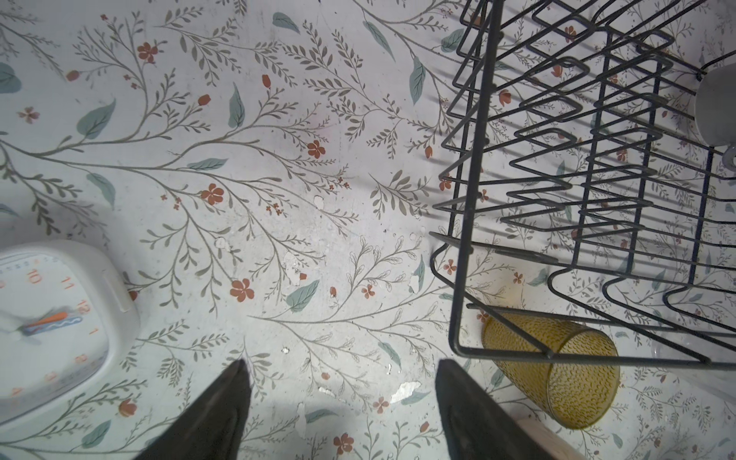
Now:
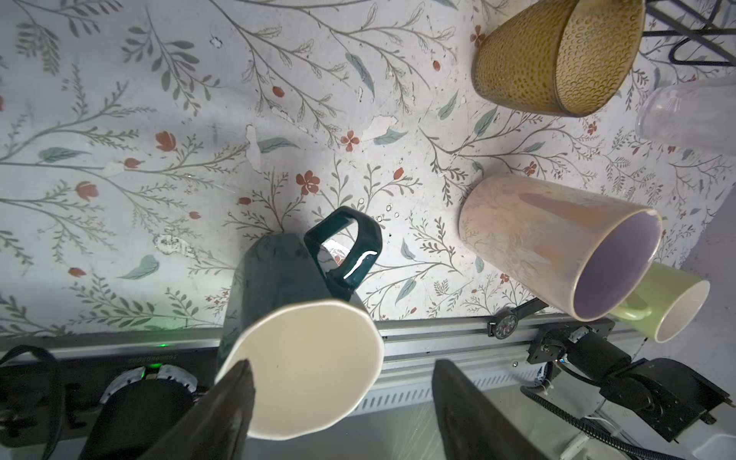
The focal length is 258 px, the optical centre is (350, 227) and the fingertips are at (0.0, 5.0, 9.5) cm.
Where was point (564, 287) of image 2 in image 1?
out of view
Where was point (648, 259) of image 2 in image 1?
out of view
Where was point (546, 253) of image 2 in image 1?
out of view
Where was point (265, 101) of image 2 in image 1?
[314, 384]
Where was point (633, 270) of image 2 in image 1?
out of view
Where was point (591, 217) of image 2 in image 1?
out of view
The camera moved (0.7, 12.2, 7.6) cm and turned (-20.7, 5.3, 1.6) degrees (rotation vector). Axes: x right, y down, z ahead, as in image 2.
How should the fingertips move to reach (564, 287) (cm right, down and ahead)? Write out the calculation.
In image 1: out of view, so can't triangulate
Estimated depth ≈ 17.7 cm
Right of the camera ≈ 14.8 cm
Down from the camera ≈ 3.8 cm
From the fingertips = (right, down, depth) - fingertips = (14.8, 3.8, 17.7) - (0.0, 5.0, 9.5) = (14.8, -1.2, 8.2) cm
Is that point where the fingertips would close? no
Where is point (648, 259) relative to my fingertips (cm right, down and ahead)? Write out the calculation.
In image 1: out of view, so can't triangulate
Estimated depth ≈ 19.0 cm
Right of the camera ≈ 22.0 cm
Down from the camera ≈ 2.2 cm
From the fingertips = (right, down, depth) - fingertips = (22.0, 2.2, 19.0) - (0.0, 5.0, 9.5) = (22.0, -2.8, 9.5) cm
Is that point where the fingertips would close? no
